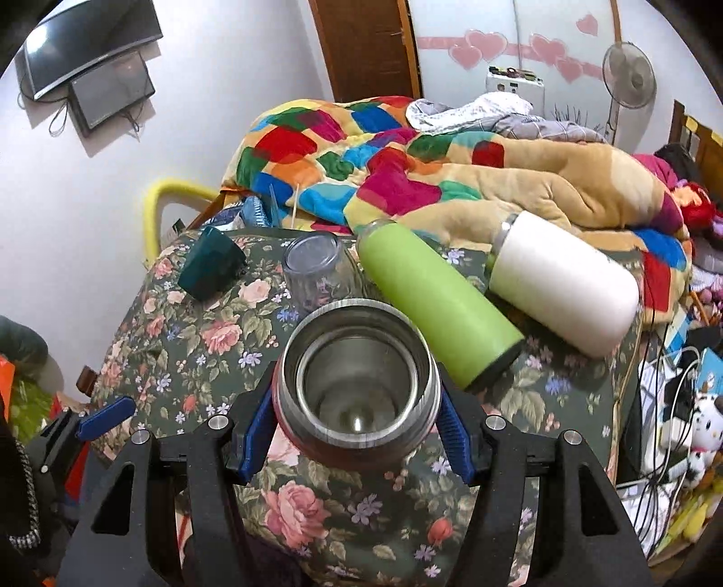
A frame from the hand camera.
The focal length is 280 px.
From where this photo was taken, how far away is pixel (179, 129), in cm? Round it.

About 105 centimetres

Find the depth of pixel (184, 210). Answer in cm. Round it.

About 124 centimetres

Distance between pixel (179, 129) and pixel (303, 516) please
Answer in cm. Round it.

About 163 centimetres

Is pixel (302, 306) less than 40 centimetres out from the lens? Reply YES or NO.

YES

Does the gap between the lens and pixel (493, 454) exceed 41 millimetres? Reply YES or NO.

YES

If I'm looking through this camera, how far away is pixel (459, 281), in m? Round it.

About 0.20 metres

